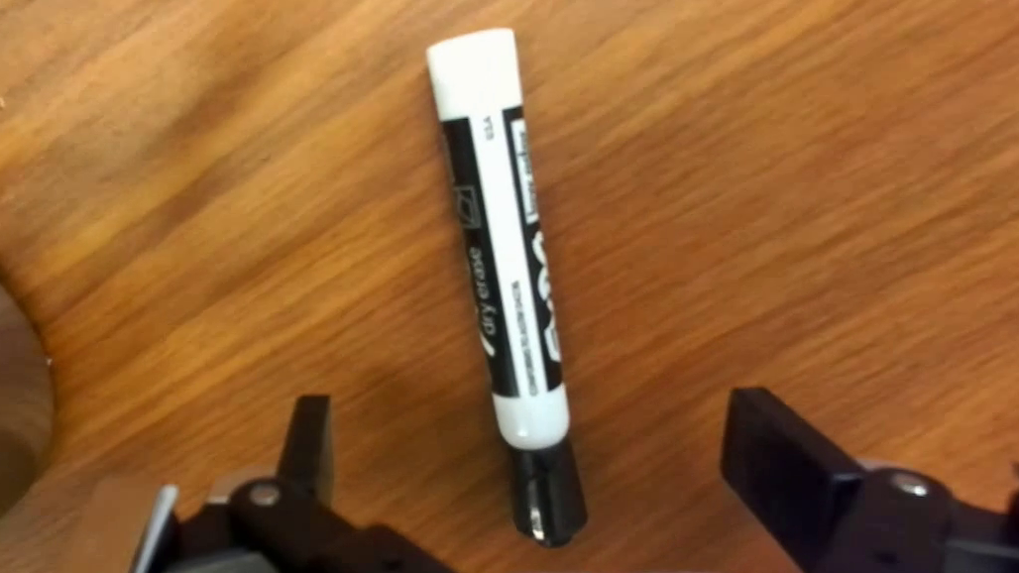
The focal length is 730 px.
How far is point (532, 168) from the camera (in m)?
0.173
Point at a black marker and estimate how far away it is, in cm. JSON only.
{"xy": [506, 265], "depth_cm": 16.9}
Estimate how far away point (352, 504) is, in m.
0.201
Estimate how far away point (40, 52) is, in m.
0.172
